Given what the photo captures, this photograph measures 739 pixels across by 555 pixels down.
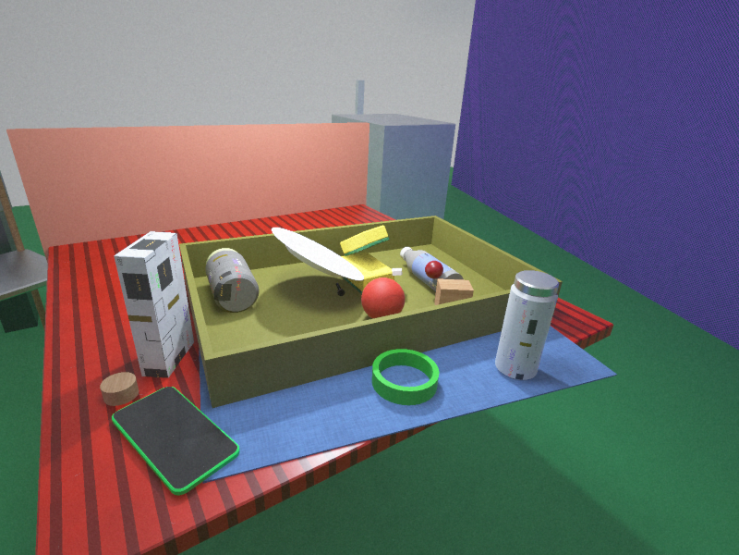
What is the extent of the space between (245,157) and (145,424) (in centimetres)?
81.4

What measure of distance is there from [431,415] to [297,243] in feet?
1.395

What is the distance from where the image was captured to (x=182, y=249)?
799 mm

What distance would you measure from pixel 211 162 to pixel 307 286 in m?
0.495

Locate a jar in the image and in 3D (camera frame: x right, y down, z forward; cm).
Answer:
(526, 324), at (21.2, 6.3, 56.8)

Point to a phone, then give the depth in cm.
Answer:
[175, 438], 47.8 cm

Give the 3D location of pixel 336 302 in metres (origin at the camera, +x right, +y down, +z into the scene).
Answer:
(-0.061, 0.047, 0.788)

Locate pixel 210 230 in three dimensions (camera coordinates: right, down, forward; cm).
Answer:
(-42.1, -12.3, 111.5)

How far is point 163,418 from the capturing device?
50.5 cm

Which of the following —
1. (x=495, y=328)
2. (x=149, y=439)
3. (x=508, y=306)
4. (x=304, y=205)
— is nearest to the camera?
(x=149, y=439)

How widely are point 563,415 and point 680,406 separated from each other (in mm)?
572

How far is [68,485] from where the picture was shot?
0.432 meters

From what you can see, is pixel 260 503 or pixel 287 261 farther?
pixel 287 261

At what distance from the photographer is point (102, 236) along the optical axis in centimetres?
102.3

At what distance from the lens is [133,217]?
104.5 centimetres

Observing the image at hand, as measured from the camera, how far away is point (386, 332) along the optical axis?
2.012 ft

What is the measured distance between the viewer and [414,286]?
86.6cm

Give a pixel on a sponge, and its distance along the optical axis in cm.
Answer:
(364, 240), 82.7 cm

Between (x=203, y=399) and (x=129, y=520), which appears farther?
(x=203, y=399)

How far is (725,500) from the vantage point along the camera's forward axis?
1.462 meters
